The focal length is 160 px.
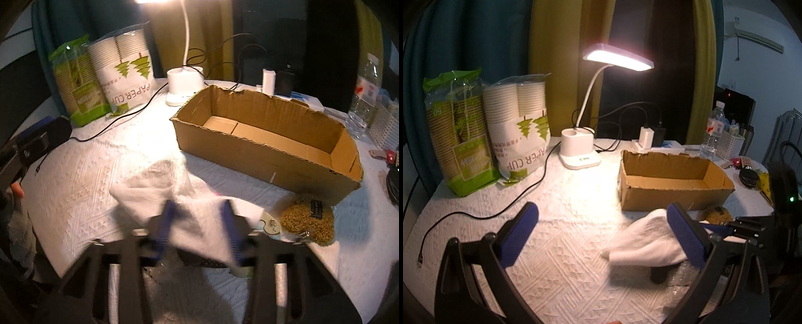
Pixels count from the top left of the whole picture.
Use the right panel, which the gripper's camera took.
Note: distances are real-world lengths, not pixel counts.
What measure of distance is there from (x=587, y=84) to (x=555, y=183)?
408 mm

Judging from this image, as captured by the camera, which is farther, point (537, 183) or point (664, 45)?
point (664, 45)

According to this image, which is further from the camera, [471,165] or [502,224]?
[471,165]

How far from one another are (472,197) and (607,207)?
293mm

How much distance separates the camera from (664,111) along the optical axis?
1002mm

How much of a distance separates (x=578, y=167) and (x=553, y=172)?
6.3cm

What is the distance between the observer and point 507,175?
301 mm

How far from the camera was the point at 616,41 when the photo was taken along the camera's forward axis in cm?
66.8

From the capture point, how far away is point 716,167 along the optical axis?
1.072 feet

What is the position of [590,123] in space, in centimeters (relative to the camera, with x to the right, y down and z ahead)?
(-4.9, -16.0, 62.9)

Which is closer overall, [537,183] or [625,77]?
[537,183]

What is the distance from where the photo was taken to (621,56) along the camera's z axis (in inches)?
8.39

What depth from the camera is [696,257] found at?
0.061m

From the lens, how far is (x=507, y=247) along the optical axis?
63mm

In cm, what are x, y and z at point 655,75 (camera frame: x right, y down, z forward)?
(34.9, -55.7, 84.9)

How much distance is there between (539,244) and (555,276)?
58 mm

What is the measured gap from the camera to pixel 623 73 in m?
0.781
